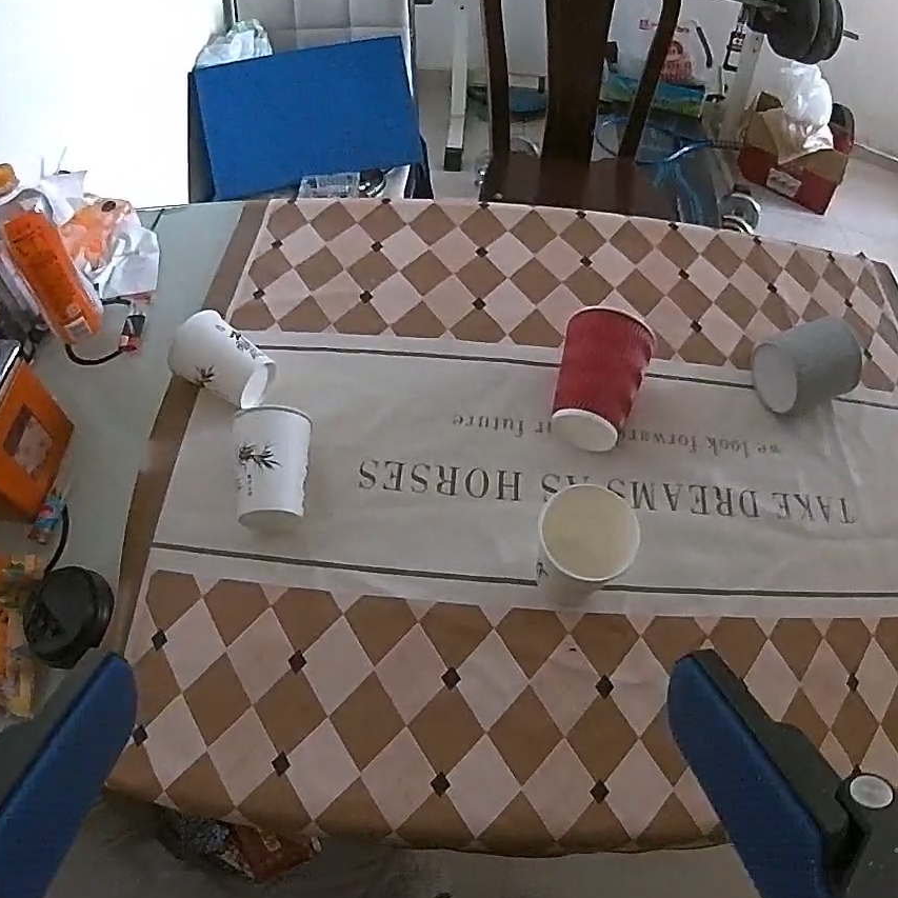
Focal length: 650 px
Input: How wide do my fingers need to spread to hold the red ribbed cup located at (600,378), in centimetres? Round it. Leave out the unit.
Output: 7
Input: Tell me which of the plain white cup located at (586,543) and the red ribbed cup located at (600,378) sits nearer to the lens.
Output: plain white cup
Input: how far is it the grey cup located at (807,364) to the plain white cup located at (586,543)
(Unit: centimetres) Round it. Leave out the unit.
Output: 31
Input: Which one is more in the foreground, the grey cup located at (807,364) or the checked tablecloth located at (500,731)?
Output: checked tablecloth
